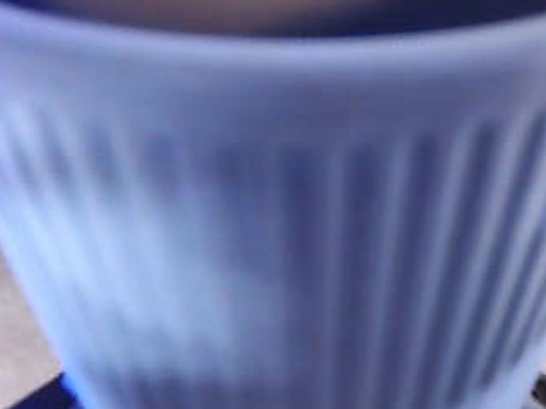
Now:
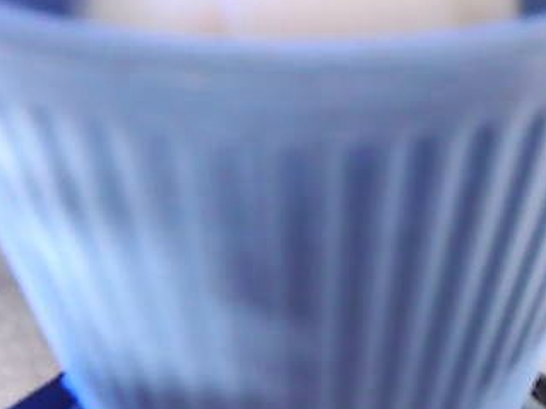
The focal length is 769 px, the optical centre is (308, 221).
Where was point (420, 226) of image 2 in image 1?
moved
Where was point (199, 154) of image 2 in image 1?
moved
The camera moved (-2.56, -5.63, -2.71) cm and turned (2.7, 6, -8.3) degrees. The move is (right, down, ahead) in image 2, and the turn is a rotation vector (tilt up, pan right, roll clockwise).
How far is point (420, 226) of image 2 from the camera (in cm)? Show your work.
Same point in image 1: it moved, so can't triangulate
Estimated depth ≈ 6.4 cm
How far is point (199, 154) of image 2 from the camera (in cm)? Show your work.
Same point in image 1: it moved, so can't triangulate
Estimated depth ≈ 5.8 cm
